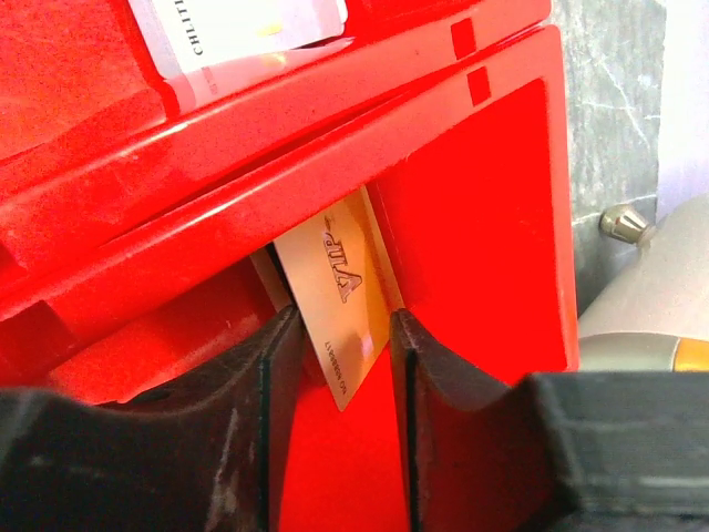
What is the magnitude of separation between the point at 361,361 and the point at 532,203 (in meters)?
0.090

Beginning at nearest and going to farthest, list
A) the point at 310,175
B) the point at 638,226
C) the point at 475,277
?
the point at 310,175, the point at 475,277, the point at 638,226

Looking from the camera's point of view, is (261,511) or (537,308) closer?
(261,511)

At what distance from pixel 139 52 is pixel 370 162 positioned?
3.14 inches

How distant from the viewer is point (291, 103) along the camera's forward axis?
0.072 meters

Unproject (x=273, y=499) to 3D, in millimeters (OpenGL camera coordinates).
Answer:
(-21, -56, -103)

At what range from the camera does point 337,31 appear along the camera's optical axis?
0.135m

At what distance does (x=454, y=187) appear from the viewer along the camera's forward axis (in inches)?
5.81

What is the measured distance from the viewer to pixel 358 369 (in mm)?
174

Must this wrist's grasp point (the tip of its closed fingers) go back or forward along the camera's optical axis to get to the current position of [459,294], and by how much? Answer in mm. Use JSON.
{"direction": "forward", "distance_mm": 29}

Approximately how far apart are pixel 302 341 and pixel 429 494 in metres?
0.093

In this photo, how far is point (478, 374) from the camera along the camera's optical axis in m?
0.087

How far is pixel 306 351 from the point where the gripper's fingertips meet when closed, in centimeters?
2.7

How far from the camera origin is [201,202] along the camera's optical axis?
6.7cm

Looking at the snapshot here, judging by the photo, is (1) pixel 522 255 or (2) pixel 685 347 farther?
(2) pixel 685 347

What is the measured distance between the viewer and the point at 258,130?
7.0 centimetres

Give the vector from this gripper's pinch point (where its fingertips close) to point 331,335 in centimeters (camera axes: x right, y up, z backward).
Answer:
(-0.8, -0.9, -0.9)

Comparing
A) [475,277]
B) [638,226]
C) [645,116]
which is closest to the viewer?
[475,277]

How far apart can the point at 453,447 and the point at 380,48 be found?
6.7 cm

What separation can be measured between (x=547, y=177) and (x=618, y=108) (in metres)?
0.239

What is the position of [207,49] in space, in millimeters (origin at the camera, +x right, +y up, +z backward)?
(-41, 56, -113)

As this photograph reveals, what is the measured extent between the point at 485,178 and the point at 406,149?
5.8 cm

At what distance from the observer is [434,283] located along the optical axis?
0.186m

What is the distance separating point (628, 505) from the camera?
0.028 m

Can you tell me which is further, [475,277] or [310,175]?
[475,277]

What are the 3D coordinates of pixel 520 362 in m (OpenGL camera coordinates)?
(0.062, -0.040, -0.172)

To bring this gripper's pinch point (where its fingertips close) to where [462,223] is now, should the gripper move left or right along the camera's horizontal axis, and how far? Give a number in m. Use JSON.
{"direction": "right", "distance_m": 0.038}
